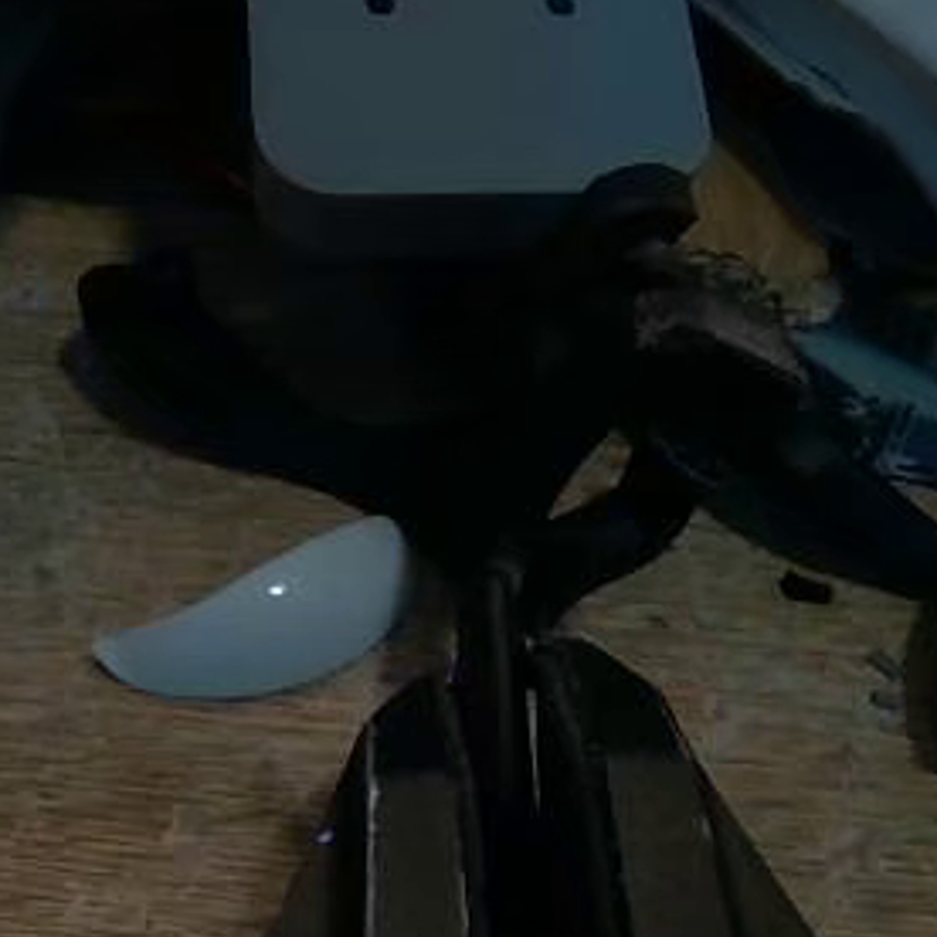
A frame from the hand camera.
- The white scrap, length end to end? Report lengths in centimeters. Round it. Don't use digits.
- three centimetres
